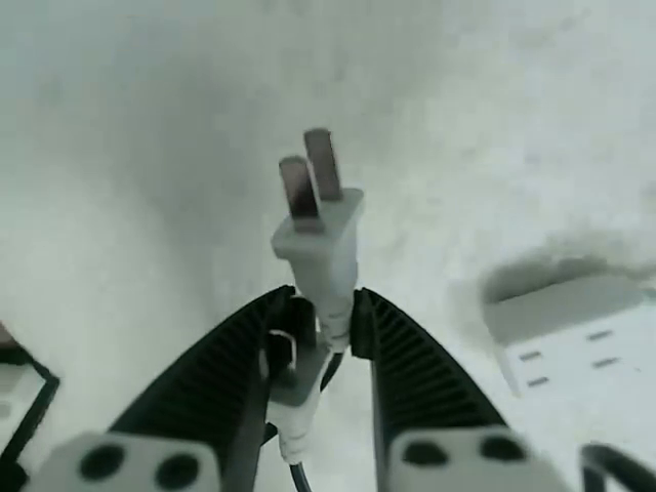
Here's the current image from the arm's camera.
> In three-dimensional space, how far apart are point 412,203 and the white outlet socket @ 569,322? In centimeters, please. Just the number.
7.9
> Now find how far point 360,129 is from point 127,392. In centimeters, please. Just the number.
16.3
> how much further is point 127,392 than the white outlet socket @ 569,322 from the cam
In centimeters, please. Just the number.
3.6
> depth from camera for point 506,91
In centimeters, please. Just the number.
15.6
